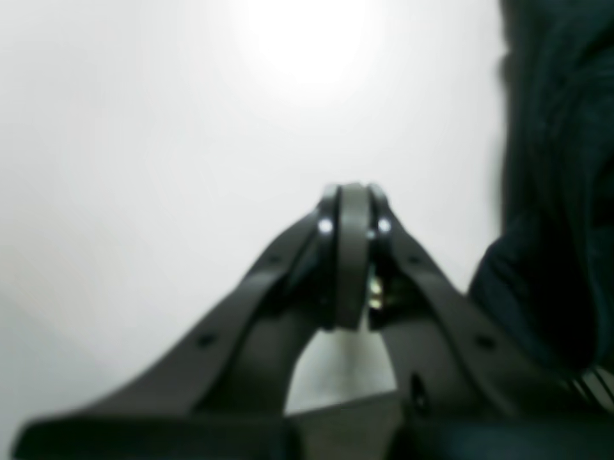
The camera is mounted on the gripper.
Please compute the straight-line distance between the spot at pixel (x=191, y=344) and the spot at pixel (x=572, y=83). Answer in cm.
Approximately 16.0 cm.

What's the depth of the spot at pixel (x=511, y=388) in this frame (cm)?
Approximately 4.9 cm.

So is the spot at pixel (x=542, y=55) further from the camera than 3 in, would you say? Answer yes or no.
Yes.

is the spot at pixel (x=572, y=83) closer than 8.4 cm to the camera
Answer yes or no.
No.

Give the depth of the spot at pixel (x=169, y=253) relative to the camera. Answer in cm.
Approximately 16.8 cm.

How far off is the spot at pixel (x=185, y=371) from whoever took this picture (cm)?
Approximately 5.7 cm.

